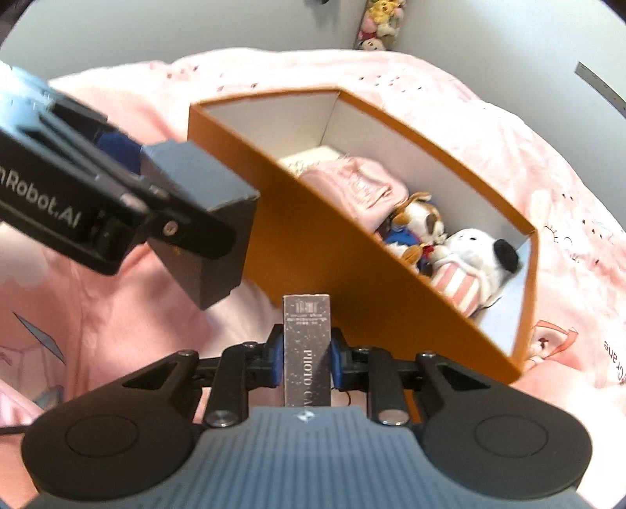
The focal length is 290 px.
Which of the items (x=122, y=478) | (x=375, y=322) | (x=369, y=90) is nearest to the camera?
(x=122, y=478)

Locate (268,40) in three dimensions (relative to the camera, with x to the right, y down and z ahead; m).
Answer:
(-0.221, -1.269, 1.301)

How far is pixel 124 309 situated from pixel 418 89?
87.5cm

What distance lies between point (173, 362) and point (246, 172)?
0.14 metres

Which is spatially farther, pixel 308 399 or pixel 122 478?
pixel 308 399

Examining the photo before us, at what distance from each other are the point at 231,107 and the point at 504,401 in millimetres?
270

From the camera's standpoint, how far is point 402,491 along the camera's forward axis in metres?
0.04

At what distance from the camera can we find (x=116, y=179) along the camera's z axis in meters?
0.08

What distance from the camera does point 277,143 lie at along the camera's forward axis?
316 millimetres

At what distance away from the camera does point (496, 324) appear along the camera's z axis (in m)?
0.21

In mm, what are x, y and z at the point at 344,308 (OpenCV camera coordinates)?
(25, 29, 195)

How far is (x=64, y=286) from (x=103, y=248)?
187 mm

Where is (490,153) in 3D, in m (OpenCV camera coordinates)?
(0.306, -0.187, 0.398)

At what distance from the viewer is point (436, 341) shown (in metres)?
0.15

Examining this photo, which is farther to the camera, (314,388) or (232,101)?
(232,101)

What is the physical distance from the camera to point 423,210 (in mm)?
291

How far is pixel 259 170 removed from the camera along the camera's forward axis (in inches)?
7.24

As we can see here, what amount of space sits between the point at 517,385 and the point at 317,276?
0.622ft

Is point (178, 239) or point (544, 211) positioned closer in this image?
point (178, 239)

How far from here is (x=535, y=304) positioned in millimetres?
169

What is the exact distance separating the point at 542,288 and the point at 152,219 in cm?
37.4

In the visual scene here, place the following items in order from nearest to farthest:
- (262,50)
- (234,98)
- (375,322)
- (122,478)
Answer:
(122,478) < (375,322) < (234,98) < (262,50)

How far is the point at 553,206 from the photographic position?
41.5cm
